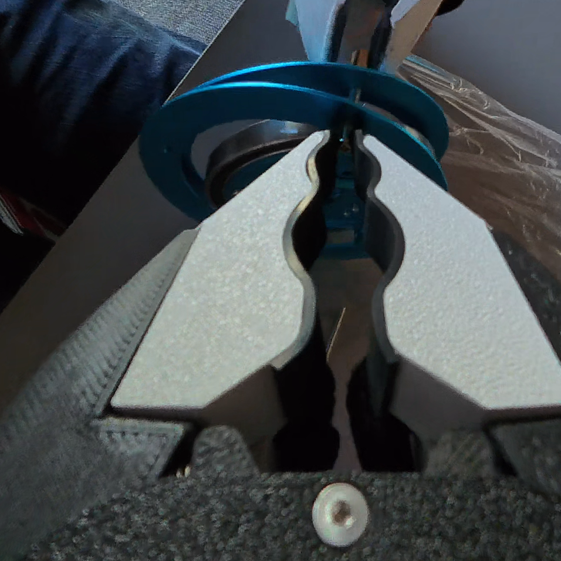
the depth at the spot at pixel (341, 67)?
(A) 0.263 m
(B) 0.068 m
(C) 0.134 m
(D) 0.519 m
C
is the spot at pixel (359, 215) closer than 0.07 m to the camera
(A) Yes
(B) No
B
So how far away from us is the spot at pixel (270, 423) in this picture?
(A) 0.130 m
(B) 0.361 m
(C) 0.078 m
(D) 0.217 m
C
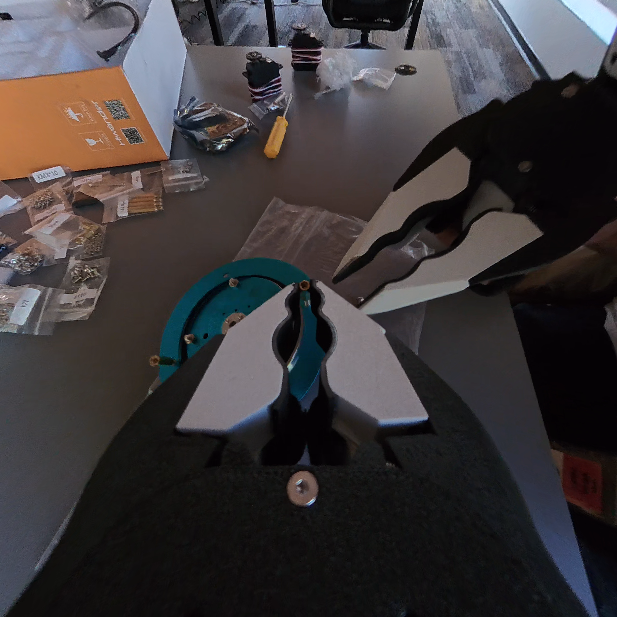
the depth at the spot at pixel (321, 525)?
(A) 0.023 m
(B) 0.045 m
B
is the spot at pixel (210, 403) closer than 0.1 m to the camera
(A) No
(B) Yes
B
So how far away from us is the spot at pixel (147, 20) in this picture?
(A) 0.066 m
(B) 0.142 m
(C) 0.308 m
C
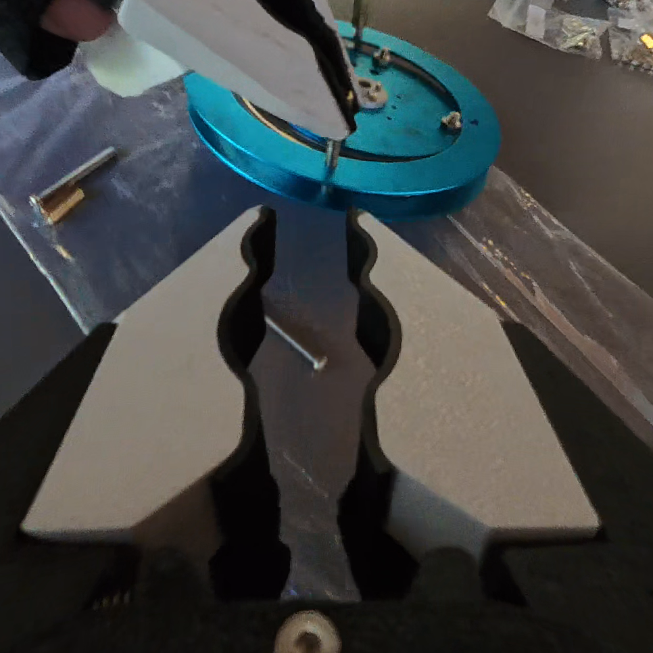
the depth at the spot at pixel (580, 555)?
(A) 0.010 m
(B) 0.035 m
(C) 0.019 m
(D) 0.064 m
D
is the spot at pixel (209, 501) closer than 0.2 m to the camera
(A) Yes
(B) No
A
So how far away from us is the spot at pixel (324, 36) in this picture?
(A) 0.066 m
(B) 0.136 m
B
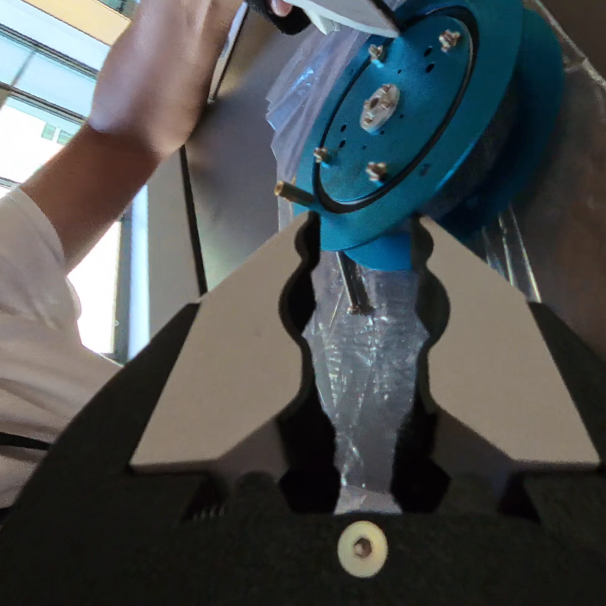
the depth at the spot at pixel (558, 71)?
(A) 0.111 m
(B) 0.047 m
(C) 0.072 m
A
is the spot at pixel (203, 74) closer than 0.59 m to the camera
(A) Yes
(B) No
A
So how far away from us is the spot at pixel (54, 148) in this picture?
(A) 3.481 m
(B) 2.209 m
A
